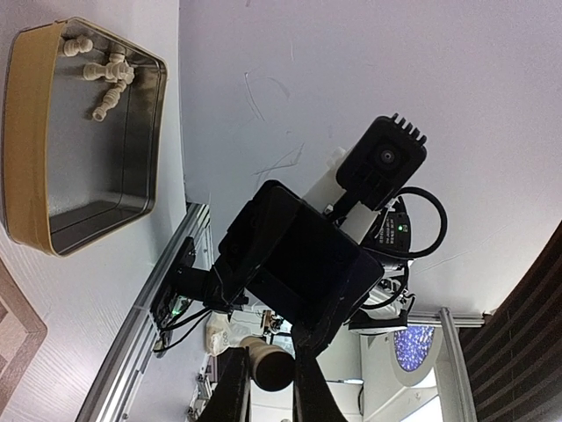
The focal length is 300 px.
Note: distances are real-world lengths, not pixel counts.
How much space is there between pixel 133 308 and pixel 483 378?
2.764 metres

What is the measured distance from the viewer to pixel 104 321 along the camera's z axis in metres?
0.337

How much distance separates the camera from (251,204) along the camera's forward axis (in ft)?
0.650

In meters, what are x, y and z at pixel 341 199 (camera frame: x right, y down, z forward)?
(0.045, -0.004, 0.194)

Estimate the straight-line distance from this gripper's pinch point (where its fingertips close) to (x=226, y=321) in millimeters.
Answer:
870

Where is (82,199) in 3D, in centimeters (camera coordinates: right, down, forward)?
(-20.3, -0.7, 27.4)

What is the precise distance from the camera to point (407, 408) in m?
2.966

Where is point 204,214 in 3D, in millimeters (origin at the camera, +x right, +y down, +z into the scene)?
(-160, 19, 686)

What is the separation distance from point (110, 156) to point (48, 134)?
105mm

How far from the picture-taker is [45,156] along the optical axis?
158 millimetres

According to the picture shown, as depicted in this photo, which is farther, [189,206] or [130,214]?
[189,206]

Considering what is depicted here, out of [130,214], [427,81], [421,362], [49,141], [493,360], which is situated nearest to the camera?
[49,141]

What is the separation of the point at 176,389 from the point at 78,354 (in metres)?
0.431

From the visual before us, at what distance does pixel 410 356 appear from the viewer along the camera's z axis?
285.3 centimetres

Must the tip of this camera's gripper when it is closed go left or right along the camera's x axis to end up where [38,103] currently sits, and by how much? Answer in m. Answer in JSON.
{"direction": "left", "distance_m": 0.158}

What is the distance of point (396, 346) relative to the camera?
3223 millimetres

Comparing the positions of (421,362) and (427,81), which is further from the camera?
(421,362)

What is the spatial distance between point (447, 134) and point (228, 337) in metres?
0.836

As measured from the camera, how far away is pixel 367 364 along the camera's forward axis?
4.436 meters

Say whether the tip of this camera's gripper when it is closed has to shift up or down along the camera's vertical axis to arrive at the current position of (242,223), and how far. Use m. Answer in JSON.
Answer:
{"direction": "up", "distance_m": 0.041}

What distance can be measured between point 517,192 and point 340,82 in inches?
19.30

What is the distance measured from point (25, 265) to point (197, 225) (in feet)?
1.514

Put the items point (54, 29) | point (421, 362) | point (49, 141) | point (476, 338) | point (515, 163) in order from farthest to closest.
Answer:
point (421, 362), point (476, 338), point (515, 163), point (49, 141), point (54, 29)

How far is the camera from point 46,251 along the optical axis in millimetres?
176

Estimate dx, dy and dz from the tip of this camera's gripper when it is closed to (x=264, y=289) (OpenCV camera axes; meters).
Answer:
(-0.005, 0.001, 0.096)

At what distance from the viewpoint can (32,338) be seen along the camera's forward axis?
18.1 centimetres
